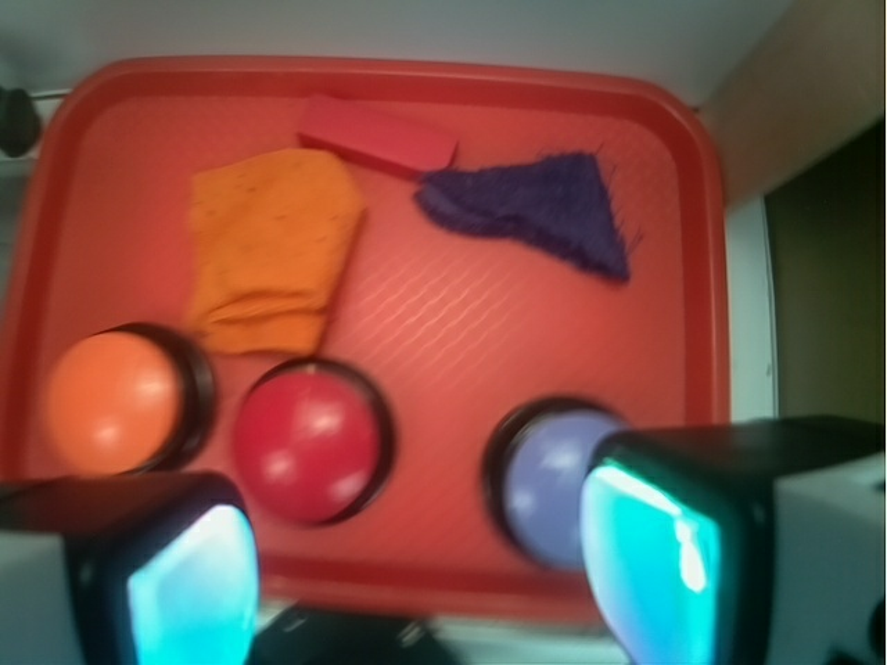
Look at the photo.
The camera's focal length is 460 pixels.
Relative to where the red block at column 362, row 135 is in the frame, is the red button at column 312, row 428 up or down?
A. up B. down
Answer: B
With respect to the picture, does the orange button at column 115, row 387 head down or up to reach the red block at column 362, row 135?
A. down B. up
Answer: B
Quick check: is the red button at column 312, row 428 too wide for fingers that open to 20 centimetres?
A. Yes B. No
Answer: B
Imagine someone sliding the orange button at column 115, row 387 over to the red block at column 362, row 135. Right or left, in the image?
A. left B. right
Answer: B
Does the red block at column 362, row 135 have a width larger than 8 centimetres?
A. No B. Yes
Answer: A
